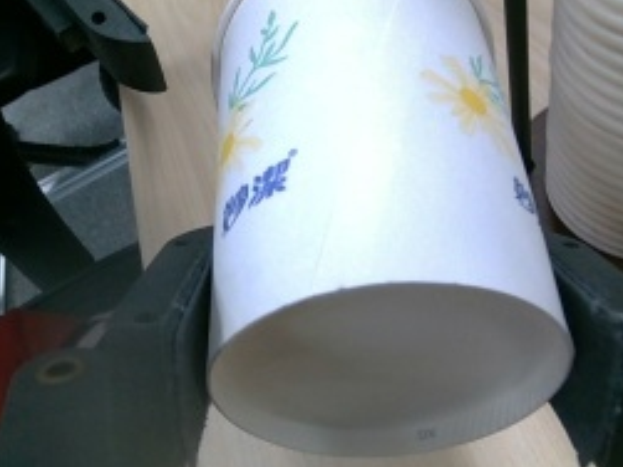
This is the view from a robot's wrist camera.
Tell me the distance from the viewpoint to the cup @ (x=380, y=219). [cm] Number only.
5.8

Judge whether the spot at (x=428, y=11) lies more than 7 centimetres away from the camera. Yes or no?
yes

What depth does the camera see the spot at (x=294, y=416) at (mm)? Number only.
77

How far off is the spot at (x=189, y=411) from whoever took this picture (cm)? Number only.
6.6

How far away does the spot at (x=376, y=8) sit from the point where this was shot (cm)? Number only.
8.2

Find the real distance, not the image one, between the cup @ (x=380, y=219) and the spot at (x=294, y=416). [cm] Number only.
3.5

